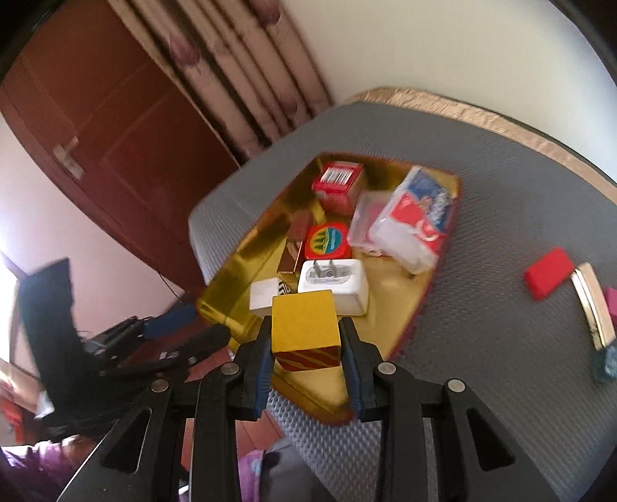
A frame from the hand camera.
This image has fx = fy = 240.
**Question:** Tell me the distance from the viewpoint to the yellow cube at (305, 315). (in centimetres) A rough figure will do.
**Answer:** Looks like 11 centimetres.

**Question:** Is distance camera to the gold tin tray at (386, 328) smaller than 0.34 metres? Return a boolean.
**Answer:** True

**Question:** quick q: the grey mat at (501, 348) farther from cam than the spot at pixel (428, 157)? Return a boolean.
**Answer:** False

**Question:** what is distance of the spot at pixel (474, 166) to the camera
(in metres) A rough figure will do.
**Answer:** Approximately 0.25 metres.

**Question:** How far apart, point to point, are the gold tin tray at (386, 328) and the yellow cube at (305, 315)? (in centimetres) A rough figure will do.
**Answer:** Roughly 12 centimetres.

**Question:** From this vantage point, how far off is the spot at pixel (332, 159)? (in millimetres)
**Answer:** It's roughly 267 millimetres from the lens.

